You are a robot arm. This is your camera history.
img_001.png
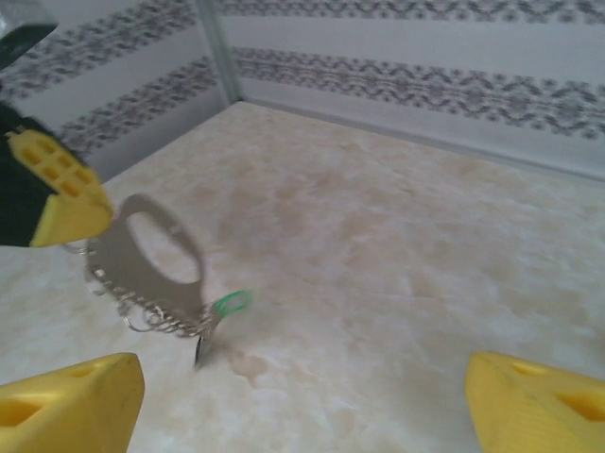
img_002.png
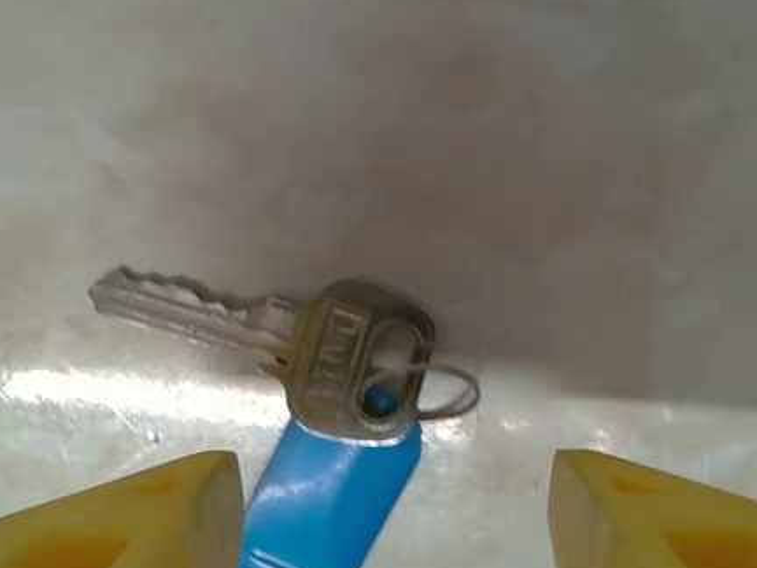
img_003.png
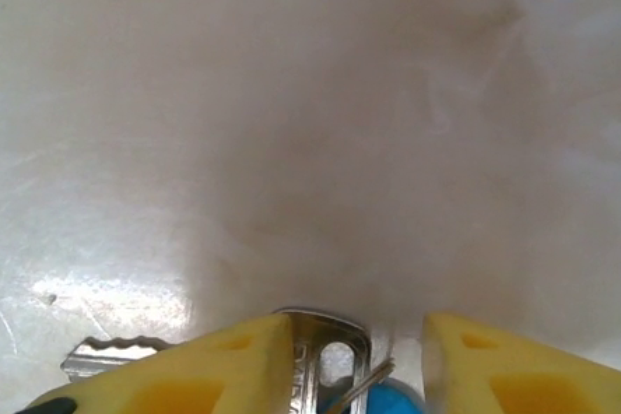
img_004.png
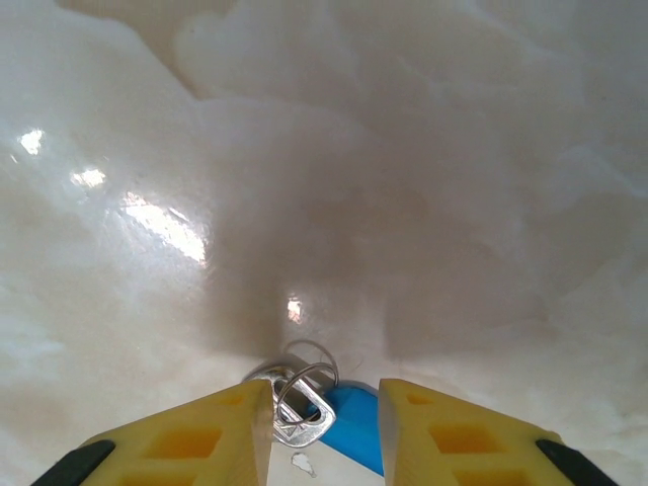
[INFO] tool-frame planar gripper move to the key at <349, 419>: 0.6 cm right, then 1.5 cm down
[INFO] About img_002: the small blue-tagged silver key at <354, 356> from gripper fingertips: 2.0 cm
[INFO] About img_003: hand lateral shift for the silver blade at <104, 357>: 4.5 cm left
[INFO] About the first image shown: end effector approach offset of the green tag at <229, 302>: 28.5 cm
